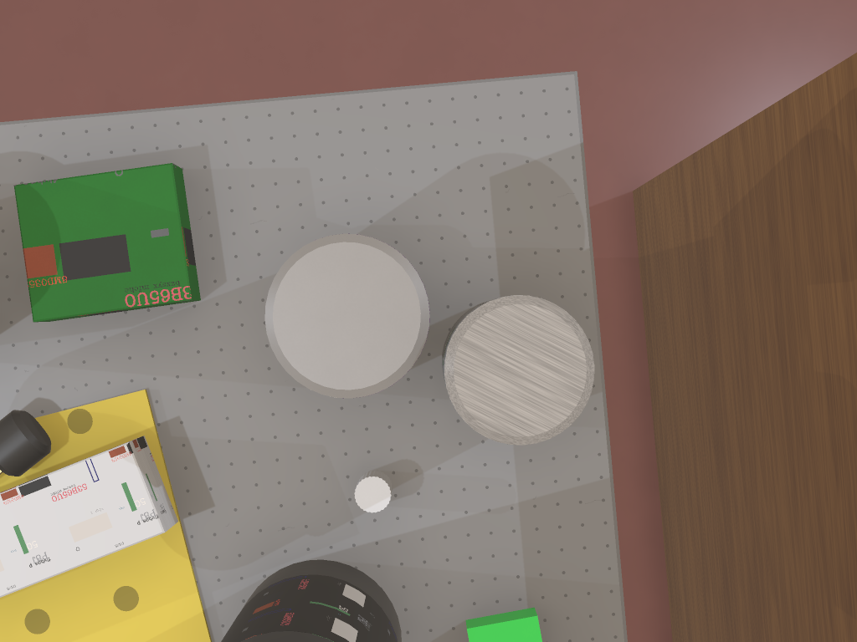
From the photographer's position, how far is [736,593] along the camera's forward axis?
121.0 centimetres

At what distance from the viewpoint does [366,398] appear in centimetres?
68.1

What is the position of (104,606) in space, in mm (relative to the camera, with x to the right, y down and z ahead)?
(-172, 151, 679)

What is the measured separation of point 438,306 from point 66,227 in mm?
196

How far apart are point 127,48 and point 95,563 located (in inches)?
41.01

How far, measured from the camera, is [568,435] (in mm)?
681

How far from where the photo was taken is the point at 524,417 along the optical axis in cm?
55.9

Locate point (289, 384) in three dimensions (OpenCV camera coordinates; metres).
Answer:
(-0.074, 0.034, 0.681)

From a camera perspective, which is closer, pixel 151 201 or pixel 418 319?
pixel 418 319

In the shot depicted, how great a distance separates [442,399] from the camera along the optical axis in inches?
26.82

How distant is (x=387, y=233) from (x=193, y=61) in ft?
3.235

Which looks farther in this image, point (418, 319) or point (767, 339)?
point (767, 339)

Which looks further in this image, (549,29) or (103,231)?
(549,29)

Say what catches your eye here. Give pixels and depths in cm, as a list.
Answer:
- can (347, 316): 57.1 cm
- box (107, 242): 65.3 cm

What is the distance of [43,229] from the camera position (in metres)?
0.653

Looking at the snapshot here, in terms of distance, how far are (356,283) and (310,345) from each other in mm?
34

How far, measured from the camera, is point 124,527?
642 millimetres

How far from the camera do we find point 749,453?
1109mm
